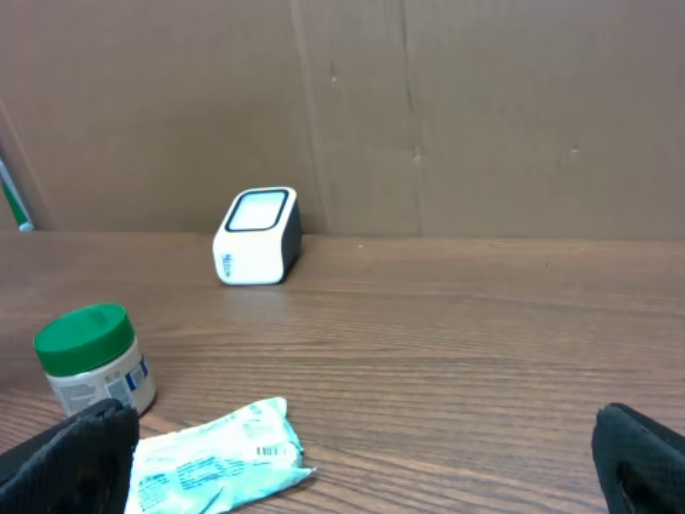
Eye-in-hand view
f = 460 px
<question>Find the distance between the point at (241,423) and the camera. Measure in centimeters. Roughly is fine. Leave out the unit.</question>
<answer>33</answer>
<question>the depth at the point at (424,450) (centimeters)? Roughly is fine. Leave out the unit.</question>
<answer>31</answer>
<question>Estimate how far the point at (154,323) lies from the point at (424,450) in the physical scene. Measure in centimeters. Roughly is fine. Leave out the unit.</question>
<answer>35</answer>
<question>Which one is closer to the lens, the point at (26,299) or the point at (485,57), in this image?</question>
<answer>point at (485,57)</answer>
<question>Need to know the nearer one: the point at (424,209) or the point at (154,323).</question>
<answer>point at (154,323)</answer>
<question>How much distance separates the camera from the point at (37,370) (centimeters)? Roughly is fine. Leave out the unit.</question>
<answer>48</answer>
